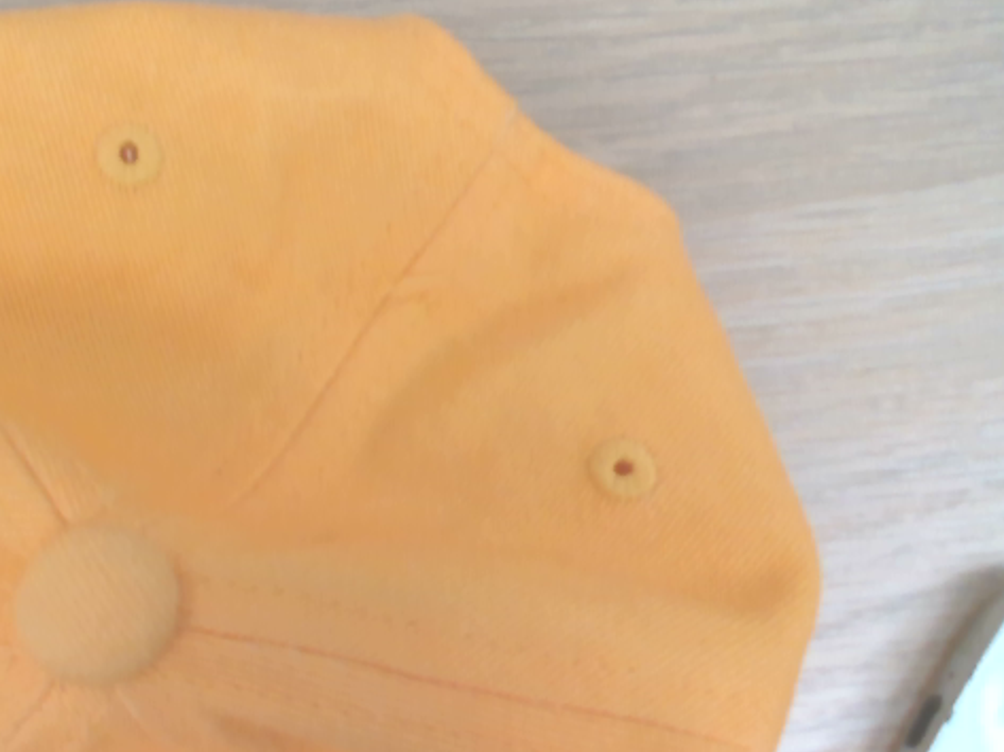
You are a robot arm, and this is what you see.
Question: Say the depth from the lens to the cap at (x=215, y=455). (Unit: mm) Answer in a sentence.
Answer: In camera coordinates, the cap at (x=215, y=455) has a depth of 157 millimetres.

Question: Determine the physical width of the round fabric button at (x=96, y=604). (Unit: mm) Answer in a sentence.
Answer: In reality, the round fabric button at (x=96, y=604) is 16 millimetres wide.

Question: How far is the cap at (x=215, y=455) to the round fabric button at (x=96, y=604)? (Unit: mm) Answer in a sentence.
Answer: As the crow flies, the cap at (x=215, y=455) to the round fabric button at (x=96, y=604) is 33 millimetres.

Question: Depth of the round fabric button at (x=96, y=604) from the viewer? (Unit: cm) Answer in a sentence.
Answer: The z-distance from the camera to the round fabric button at (x=96, y=604) is 12.8 centimetres.

